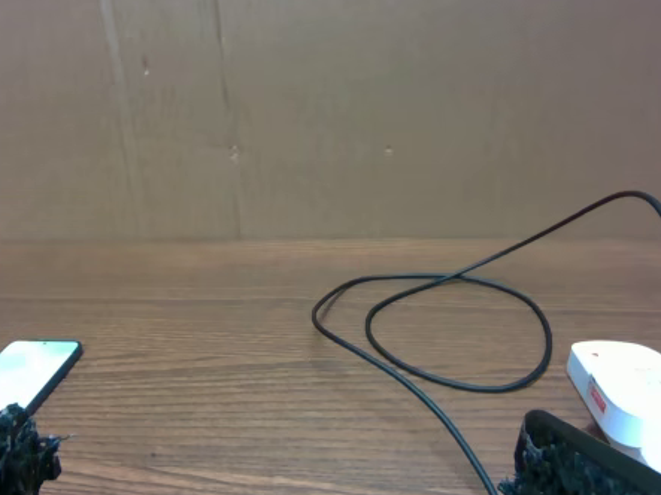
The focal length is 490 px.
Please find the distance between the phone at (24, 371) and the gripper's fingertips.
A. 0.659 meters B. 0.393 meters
B
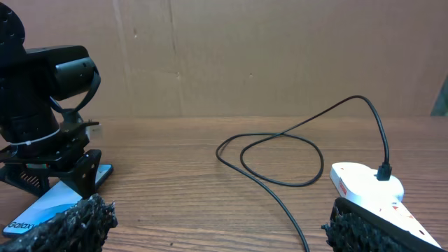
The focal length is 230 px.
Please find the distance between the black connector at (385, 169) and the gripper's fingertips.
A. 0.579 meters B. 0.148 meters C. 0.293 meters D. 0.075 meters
C
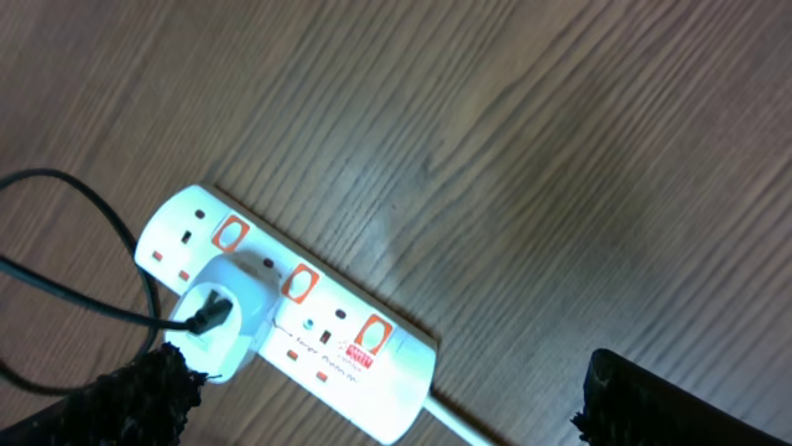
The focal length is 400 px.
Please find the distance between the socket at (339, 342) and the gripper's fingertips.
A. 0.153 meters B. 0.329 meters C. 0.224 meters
A
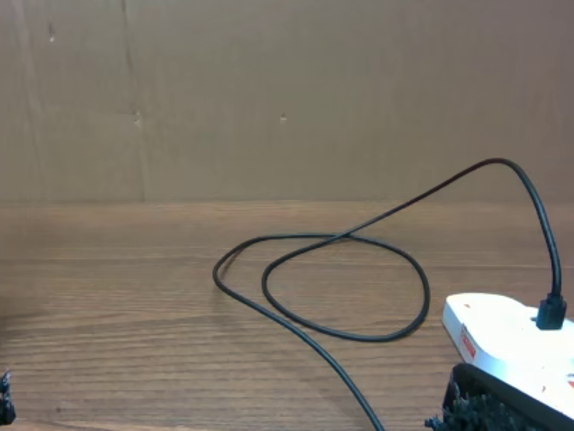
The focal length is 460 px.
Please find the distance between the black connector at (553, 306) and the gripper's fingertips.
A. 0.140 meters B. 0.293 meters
B
